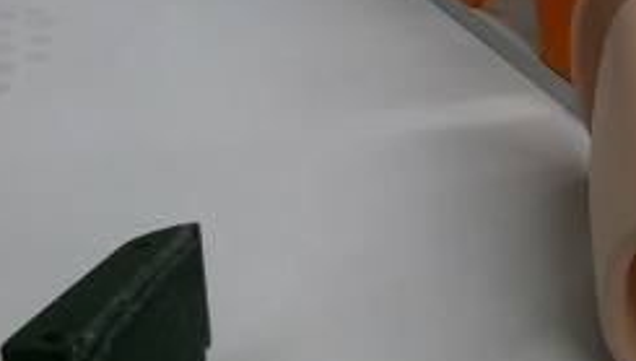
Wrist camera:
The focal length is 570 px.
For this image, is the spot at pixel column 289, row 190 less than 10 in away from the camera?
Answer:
yes
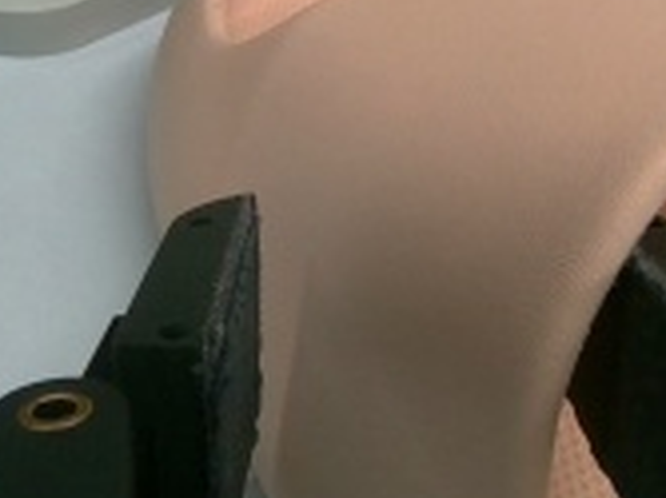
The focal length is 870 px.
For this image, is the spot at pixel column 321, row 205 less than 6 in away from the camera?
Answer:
yes
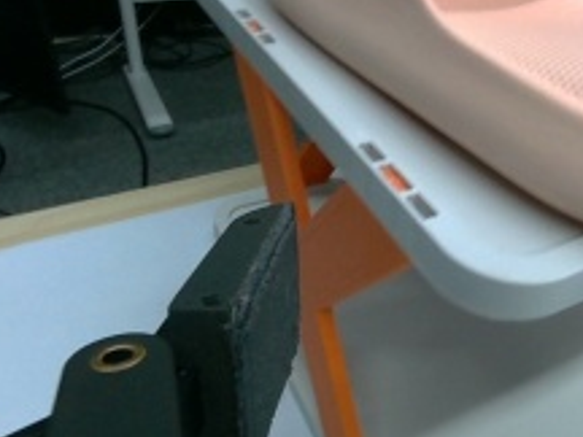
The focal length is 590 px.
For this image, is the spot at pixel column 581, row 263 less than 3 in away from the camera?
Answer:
no
